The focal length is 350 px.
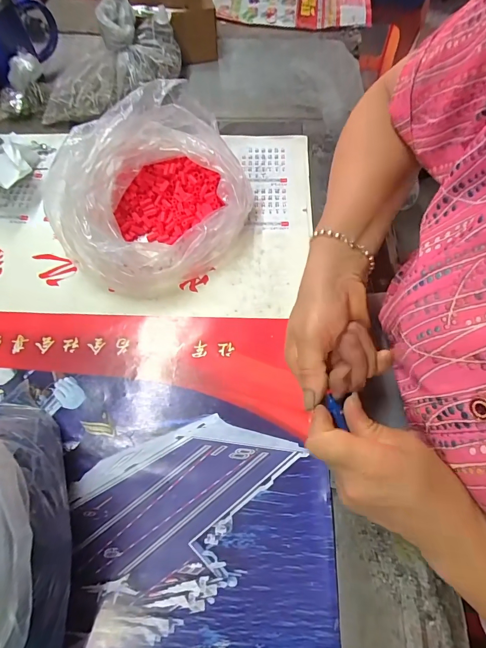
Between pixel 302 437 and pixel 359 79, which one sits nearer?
pixel 302 437

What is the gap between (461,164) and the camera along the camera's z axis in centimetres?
23.2

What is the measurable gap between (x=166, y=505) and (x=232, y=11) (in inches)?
31.76

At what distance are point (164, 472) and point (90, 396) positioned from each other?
107mm

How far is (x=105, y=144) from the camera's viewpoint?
36.7 cm

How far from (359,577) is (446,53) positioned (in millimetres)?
406

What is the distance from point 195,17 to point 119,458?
24.63 inches

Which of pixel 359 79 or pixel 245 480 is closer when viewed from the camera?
pixel 245 480

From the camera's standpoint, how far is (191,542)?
296mm

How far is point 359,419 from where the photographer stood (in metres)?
0.258

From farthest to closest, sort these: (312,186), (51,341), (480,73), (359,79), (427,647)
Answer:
(359,79)
(312,186)
(51,341)
(427,647)
(480,73)

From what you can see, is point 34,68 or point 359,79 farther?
point 359,79

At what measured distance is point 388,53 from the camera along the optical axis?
46.78 inches

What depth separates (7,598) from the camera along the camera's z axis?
17.3cm

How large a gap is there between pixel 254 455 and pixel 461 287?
0.726ft

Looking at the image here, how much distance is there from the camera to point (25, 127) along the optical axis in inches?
19.43

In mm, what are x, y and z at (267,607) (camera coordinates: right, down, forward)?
(20, 228, 279)

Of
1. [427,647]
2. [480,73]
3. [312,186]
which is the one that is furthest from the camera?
[312,186]

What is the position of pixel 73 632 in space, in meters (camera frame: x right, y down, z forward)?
(-0.132, 0.241, 0.271)

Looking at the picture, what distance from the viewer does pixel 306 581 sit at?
28.5cm

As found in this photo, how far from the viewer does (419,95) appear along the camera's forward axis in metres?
0.276

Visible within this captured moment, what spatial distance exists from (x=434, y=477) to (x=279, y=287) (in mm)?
238

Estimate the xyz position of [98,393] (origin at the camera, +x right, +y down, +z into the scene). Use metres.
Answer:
(-0.145, 0.070, 0.349)
